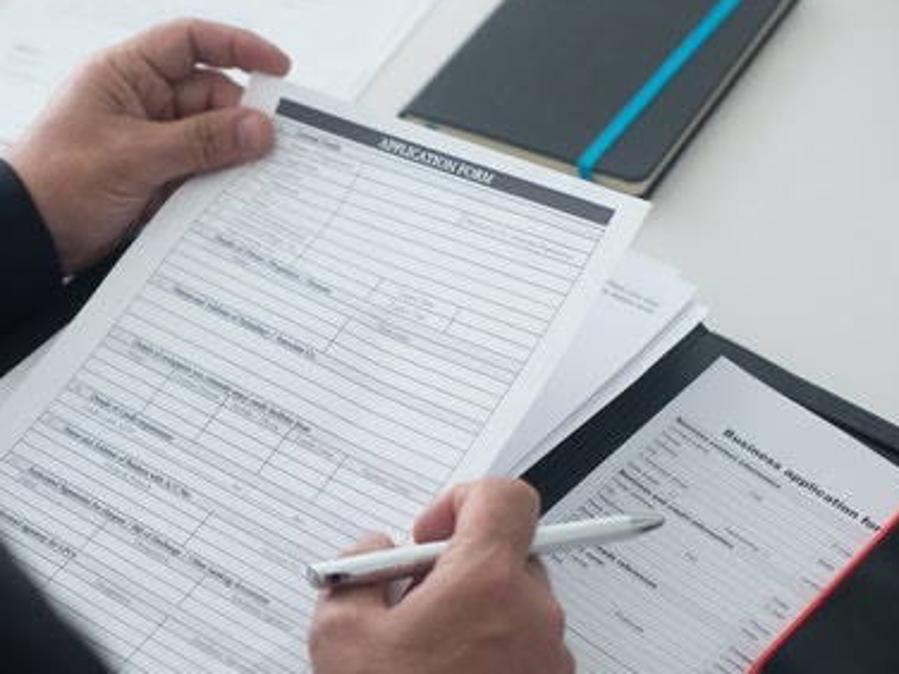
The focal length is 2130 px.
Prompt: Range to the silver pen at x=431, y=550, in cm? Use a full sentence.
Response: From the lens, the silver pen at x=431, y=550 is about 77.1cm away.

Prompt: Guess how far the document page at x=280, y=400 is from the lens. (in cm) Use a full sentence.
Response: Measured from the camera, the document page at x=280, y=400 is 84.7cm away.

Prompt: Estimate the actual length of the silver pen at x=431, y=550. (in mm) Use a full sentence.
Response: Lengthwise, the silver pen at x=431, y=550 comes in at around 129mm.

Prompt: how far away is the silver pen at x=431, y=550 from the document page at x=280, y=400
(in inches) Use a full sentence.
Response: Measured in 3D, the distance from the document page at x=280, y=400 to the silver pen at x=431, y=550 is 4.2in.

